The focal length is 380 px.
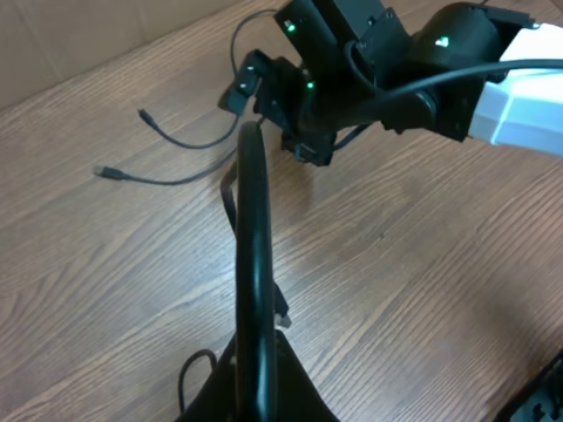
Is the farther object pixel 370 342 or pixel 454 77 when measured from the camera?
pixel 370 342

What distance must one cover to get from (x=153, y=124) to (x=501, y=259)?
0.56 meters

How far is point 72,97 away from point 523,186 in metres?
0.73

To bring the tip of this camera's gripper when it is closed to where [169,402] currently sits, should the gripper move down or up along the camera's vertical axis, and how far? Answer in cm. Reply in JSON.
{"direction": "down", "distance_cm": 20.1}

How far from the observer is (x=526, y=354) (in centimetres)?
55.1

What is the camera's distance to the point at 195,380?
0.47 metres

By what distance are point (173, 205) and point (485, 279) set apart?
18.49 inches

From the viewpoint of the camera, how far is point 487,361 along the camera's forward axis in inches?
21.19

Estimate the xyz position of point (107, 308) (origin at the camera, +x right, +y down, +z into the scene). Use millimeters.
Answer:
(-224, 126, 478)

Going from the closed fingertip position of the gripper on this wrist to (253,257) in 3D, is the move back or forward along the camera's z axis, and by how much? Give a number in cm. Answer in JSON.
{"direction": "back", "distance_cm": 2.3}

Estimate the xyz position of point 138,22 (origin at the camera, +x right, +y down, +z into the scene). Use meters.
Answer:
(-0.218, -0.287, 0.569)

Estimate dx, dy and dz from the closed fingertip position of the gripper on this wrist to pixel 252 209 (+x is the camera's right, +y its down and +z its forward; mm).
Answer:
(-1, -34, -18)

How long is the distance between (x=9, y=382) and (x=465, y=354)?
0.59 metres

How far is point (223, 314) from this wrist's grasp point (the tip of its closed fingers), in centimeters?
42.3

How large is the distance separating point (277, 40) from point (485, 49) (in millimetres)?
467

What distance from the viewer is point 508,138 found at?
9.92 inches

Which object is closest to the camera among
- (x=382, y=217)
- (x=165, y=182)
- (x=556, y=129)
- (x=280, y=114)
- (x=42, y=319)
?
(x=556, y=129)

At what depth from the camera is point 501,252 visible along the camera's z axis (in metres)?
0.59

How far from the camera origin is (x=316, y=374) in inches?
19.54

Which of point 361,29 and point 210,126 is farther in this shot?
point 210,126

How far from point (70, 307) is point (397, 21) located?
1.575 feet

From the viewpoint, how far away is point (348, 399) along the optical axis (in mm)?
493

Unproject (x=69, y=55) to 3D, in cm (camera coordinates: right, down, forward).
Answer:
(-30.8, -22.6, 53.7)

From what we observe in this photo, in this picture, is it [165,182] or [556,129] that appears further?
[165,182]

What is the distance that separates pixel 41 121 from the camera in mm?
541

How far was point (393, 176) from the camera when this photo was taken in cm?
60.5

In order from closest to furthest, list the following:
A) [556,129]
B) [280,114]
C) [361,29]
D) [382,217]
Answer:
[556,129], [361,29], [280,114], [382,217]
